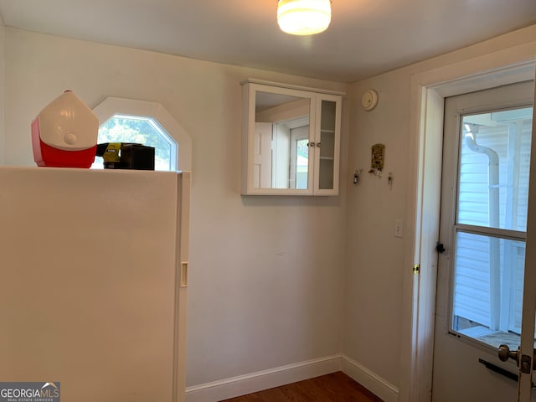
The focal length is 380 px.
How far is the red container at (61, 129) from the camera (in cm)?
123.4
